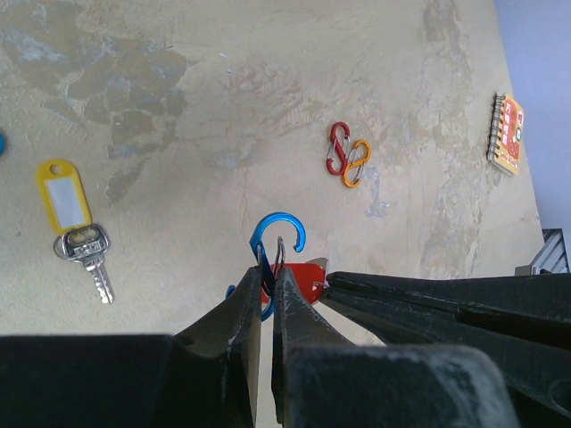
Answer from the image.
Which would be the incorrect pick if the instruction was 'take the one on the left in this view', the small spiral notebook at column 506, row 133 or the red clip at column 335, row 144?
the small spiral notebook

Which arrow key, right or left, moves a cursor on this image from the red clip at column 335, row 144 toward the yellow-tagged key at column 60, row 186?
left

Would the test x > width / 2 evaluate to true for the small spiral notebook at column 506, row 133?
yes

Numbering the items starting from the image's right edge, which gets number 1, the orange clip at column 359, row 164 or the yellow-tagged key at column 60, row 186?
the orange clip

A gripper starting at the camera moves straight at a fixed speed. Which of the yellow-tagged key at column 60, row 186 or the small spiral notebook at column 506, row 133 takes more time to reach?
the small spiral notebook

